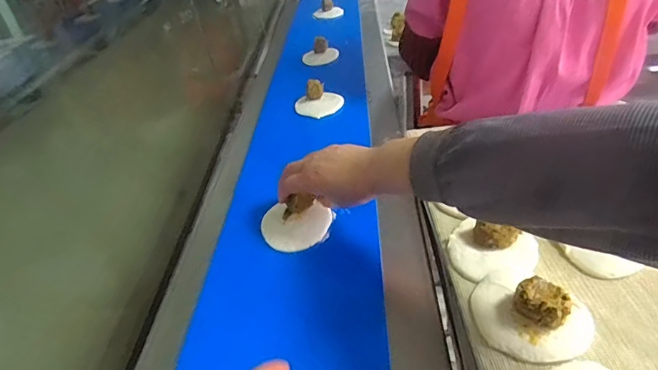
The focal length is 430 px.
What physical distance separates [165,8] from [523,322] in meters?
2.222

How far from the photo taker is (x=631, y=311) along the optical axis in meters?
0.373

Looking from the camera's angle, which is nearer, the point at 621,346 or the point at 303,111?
the point at 621,346

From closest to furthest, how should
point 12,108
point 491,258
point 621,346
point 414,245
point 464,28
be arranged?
point 621,346 → point 491,258 → point 414,245 → point 464,28 → point 12,108

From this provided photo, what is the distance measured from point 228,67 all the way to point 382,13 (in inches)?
37.15

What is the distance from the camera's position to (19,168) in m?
1.932

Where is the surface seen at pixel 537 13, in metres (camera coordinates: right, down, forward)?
(0.314, -0.259, 0.655)

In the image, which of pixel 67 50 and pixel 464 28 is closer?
pixel 464 28

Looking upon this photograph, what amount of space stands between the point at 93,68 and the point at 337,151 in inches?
83.93

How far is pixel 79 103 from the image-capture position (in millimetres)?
2142

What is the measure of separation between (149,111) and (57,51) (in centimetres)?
47.8

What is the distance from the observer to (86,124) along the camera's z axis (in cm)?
212.1

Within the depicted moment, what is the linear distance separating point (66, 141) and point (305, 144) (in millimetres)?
1718

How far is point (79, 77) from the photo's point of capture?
7.053 feet

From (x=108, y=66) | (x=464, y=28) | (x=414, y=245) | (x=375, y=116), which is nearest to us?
(x=414, y=245)

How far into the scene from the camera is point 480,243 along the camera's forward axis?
44.2 centimetres

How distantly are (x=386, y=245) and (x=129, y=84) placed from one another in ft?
6.881

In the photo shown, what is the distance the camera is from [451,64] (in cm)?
76.8

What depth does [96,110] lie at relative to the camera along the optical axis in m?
2.171

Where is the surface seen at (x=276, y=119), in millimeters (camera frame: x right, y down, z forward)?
(-101, -125, 830)

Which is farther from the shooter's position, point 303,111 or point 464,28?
point 303,111

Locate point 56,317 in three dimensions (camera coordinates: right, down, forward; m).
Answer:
(-0.998, 0.487, 1.593)

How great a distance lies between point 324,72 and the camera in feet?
3.184
